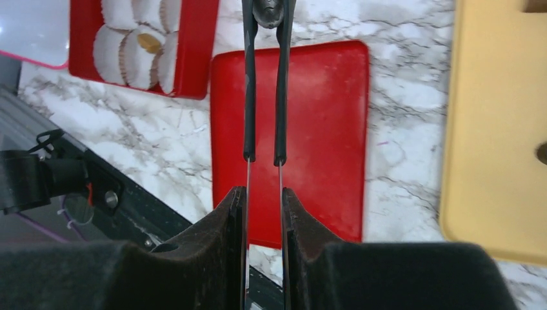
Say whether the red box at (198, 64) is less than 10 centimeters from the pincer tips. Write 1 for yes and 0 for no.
0
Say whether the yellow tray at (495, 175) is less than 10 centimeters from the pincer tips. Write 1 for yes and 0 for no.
0
